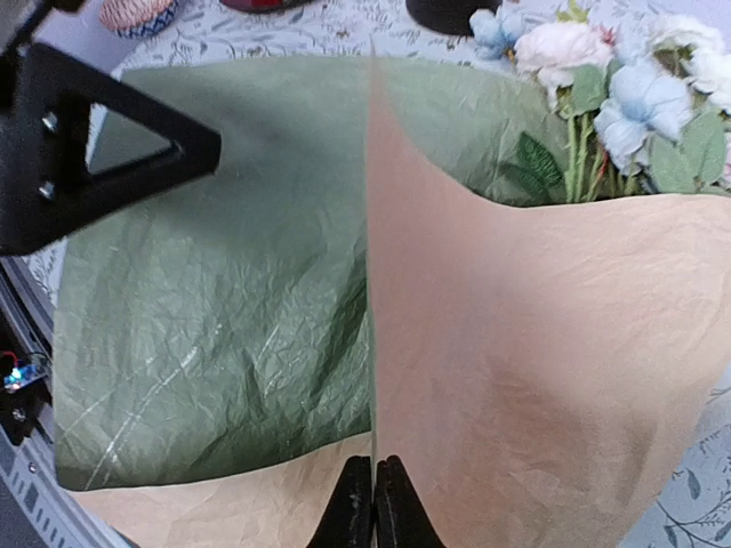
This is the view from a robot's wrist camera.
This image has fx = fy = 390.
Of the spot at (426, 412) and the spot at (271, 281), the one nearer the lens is the spot at (426, 412).
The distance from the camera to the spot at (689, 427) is 144 mm.
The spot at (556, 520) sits 144 mm from the camera.
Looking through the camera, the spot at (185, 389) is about 183 mm away.
